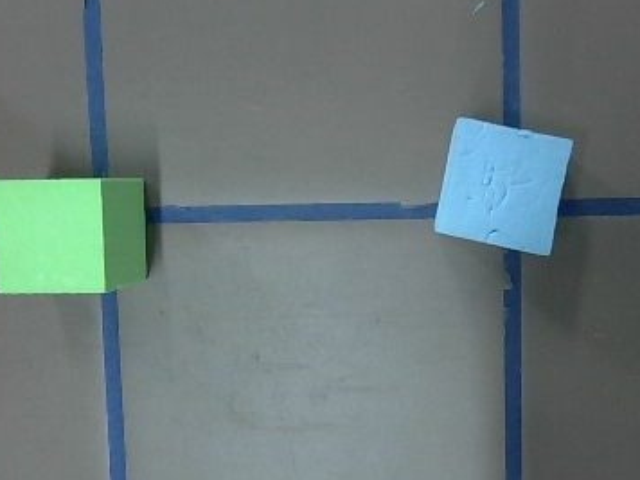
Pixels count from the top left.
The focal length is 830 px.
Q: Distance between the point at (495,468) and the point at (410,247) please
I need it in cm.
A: 14.0 cm.
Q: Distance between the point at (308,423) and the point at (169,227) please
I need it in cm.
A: 14.3 cm.
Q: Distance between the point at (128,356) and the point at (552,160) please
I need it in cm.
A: 27.6 cm.
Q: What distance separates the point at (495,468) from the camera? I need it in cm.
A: 48.1 cm.
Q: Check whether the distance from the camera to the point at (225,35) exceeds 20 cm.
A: Yes.
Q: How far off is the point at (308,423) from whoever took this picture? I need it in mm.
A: 497 mm.
